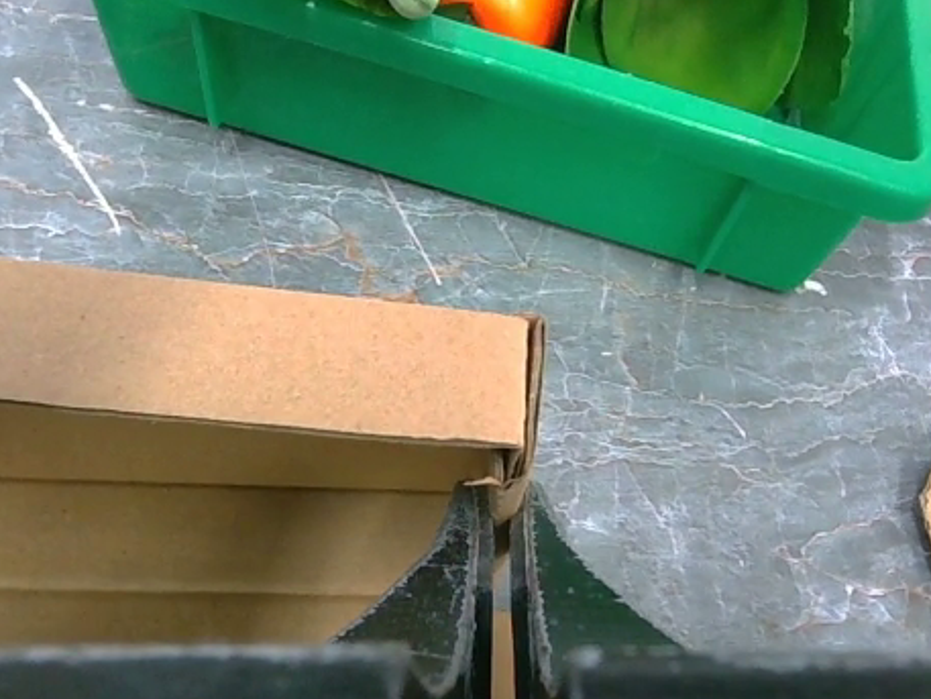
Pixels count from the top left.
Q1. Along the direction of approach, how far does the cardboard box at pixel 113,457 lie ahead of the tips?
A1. roughly 2 centimetres

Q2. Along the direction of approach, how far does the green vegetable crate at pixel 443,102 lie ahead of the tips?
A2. roughly 12 centimetres

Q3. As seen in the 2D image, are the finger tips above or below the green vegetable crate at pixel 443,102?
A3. below

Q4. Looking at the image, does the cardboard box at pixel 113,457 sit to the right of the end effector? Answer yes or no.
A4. no

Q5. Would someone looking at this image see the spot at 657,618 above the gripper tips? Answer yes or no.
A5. no

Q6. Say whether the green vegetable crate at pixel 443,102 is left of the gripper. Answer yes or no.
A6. yes

